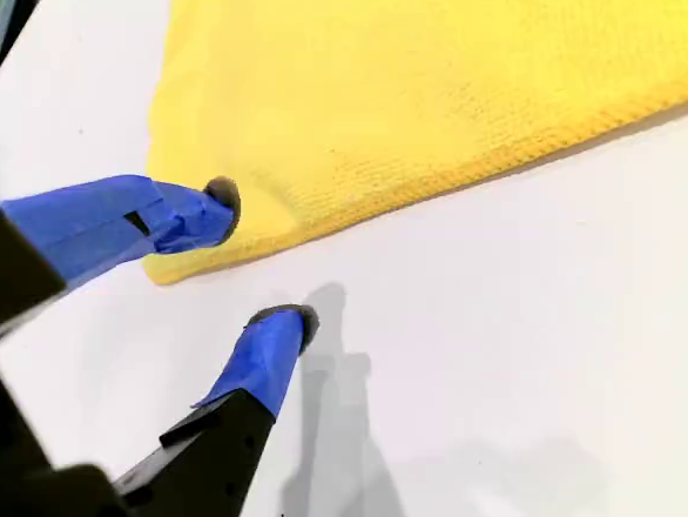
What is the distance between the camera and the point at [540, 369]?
Its depth is about 126 millimeters.
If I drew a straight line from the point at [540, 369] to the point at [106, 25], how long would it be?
Around 569 millimeters, point to point.
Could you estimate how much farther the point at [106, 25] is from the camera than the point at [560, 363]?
By about 416 millimeters.
